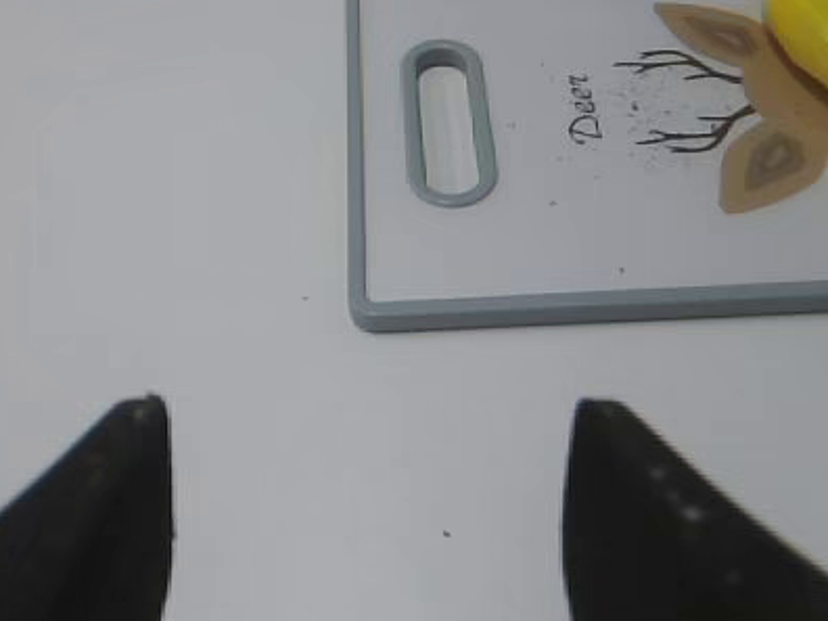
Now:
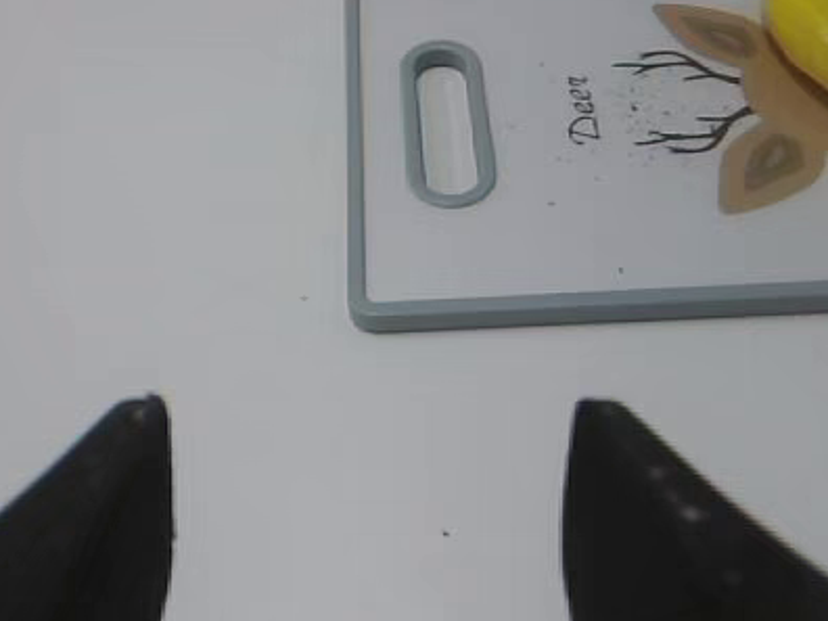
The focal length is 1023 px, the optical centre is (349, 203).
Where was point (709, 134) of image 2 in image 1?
[711, 134]
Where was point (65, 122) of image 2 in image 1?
[65, 121]
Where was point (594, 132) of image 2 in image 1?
[595, 131]
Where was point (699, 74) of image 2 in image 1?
[700, 73]
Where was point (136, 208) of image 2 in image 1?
[136, 207]
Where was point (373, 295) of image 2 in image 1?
[373, 295]
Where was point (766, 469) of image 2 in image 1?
[768, 469]
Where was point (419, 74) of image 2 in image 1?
[419, 73]
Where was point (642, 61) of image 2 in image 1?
[643, 60]
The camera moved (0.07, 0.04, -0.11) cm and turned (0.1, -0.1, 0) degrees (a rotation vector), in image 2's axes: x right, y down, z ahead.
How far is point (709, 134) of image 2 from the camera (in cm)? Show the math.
Same point in image 1: (711, 134)
Lens distortion: small
Corrected for the turn = (711, 134) rotated by (-0.1, 0.1, 0) degrees = (713, 136)
Disparity in x = 713 - 709 = 4 px, too small to triangulate
Depth ≈ 46.6 cm
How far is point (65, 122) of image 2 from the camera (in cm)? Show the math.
Same point in image 1: (65, 121)
Lens distortion: small
Corrected for the turn = (65, 121) rotated by (-0.1, 0.1, 0) degrees = (67, 123)
Disparity in x = 67 - 65 = 2 px, too small to triangulate
Depth ≈ 51.6 cm
